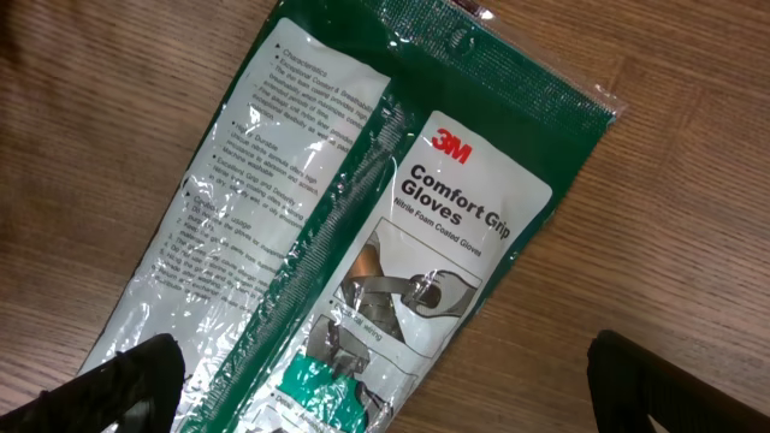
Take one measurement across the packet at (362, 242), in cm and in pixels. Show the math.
Actual span ≈ 12.9 cm
Edge pixels: (205, 137), (471, 315)
Span in the image = √((471 - 205)² + (315 - 137)²) = 320 px
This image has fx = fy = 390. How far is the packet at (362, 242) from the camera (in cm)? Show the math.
Depth = focal length × actual span / span in the image = 390 × 12.9 / 320 = 15.7 cm
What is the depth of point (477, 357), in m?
0.178
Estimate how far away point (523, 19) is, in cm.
16.3
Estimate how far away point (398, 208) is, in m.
0.155
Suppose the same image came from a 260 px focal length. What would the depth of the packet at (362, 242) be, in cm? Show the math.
Depth = focal length × actual span / span in the image = 260 × 12.9 / 320 = 10.5 cm
